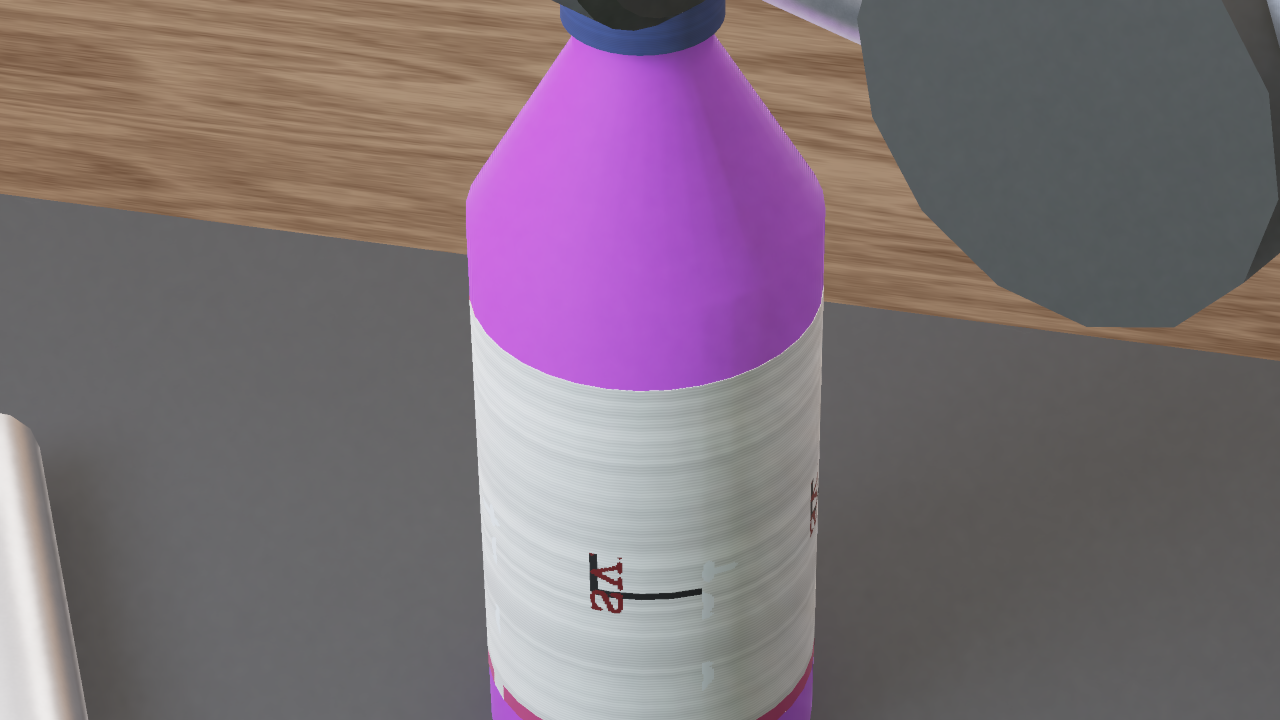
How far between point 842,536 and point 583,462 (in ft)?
0.45

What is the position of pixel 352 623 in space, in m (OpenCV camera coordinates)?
(-0.063, 0.057, 0.718)

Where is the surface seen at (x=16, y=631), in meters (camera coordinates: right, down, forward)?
(-0.128, 0.056, 0.677)

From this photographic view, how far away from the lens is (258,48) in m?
1.19

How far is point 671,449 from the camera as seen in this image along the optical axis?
0.61m

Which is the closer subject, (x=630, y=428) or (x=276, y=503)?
(x=630, y=428)

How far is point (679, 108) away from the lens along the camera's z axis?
0.59 metres

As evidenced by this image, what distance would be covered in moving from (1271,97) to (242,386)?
45.9 cm

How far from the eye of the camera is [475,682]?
702 millimetres

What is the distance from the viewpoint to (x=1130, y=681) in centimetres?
70.0

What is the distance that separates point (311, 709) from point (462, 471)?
0.09 meters

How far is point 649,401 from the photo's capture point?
60.6cm

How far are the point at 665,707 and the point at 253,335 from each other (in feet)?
0.64

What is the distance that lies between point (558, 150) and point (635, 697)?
0.12 meters

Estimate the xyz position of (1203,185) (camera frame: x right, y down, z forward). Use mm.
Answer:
(63, -20, 371)

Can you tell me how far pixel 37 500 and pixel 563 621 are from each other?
14.1 centimetres

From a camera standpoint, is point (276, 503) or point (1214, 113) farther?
point (276, 503)

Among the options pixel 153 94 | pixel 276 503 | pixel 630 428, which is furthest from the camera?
pixel 153 94

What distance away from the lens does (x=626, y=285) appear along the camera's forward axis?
0.59 m

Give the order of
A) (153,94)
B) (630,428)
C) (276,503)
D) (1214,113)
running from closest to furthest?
(1214,113) < (630,428) < (276,503) < (153,94)

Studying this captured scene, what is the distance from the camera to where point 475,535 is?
0.74 metres

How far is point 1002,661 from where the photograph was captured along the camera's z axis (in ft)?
2.31

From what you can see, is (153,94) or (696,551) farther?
(153,94)
